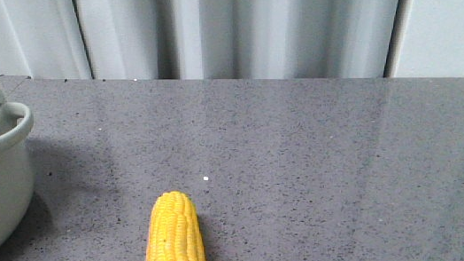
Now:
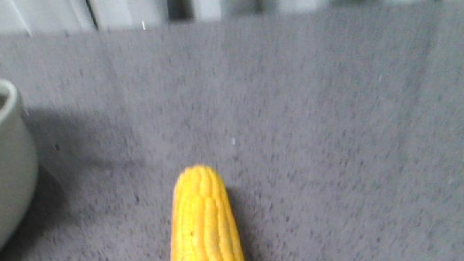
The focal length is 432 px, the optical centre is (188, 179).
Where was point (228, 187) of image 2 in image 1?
[197, 214]
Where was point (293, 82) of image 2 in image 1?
[260, 134]
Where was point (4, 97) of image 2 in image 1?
[19, 116]
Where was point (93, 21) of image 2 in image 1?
[91, 74]
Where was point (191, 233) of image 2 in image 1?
[164, 240]
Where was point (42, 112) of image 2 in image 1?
[38, 143]
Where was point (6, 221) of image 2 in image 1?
[3, 226]
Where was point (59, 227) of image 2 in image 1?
[47, 239]
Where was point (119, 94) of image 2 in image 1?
[110, 133]
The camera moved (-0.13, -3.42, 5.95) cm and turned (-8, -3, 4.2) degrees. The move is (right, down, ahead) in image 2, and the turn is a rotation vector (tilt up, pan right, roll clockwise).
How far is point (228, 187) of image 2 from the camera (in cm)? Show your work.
In image 1: (197, 214)
Lens distortion: small
With the camera's turn undone = (197, 214) rotated by (8, 3, -4.2) degrees = (220, 152)
Disparity in y = 152 - 187 = -35 px
Pixels from centre = 152 - 179 = -27 px
Depth = (focal length * move down - pixels from centre * move ahead) / disparity = (432 * (-3.42) - (-27) * 5.95) / (-35) = (-1477.44 - (-160.65)) / (-35) = -1316.79 / (-35) = 37.6 cm
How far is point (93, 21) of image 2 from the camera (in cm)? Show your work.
In image 1: (91, 74)
Lens distortion: small
With the camera's turn undone = (91, 74) rotated by (8, 3, -4.2) degrees = (101, 16)
Disparity in x = 101 - 93 = 8 px, too small to triangulate
Depth by eye ≈ 62.6 cm
